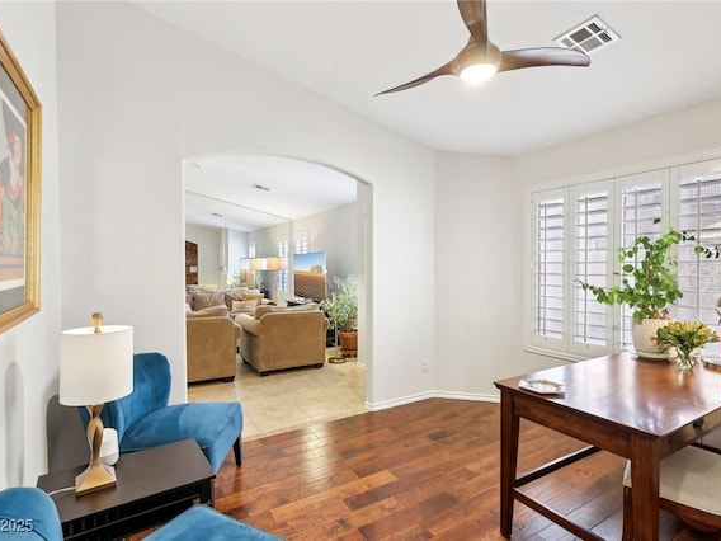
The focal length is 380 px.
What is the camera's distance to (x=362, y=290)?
5.42 m

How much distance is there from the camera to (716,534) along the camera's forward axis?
75.6 inches

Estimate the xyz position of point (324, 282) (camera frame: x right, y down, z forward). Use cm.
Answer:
(-70, 23, 741)

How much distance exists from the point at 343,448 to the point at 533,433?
5.26 feet

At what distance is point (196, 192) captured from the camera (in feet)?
25.3

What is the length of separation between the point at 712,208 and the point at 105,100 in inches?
166

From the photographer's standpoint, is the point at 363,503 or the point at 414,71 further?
the point at 414,71

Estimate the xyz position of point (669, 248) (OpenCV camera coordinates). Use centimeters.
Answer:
(223, -16, 271)

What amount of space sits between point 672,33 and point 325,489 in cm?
333

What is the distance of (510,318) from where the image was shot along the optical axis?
3.97 meters

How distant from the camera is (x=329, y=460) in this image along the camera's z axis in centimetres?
277

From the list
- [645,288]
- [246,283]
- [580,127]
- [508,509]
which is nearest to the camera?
[508,509]

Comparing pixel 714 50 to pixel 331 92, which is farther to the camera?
pixel 331 92

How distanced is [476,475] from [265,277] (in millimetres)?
8870

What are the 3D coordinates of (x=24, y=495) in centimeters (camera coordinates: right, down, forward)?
(-86, 58, 100)

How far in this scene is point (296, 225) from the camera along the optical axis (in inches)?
365

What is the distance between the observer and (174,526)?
1.38 metres

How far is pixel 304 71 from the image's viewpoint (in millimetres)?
3113

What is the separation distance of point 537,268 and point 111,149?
3.70 metres

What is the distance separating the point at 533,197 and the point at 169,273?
3347 millimetres

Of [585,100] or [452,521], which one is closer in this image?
[452,521]

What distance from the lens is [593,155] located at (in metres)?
3.31

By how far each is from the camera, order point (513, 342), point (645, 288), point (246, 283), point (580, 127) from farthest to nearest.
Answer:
point (246, 283) > point (513, 342) > point (580, 127) > point (645, 288)
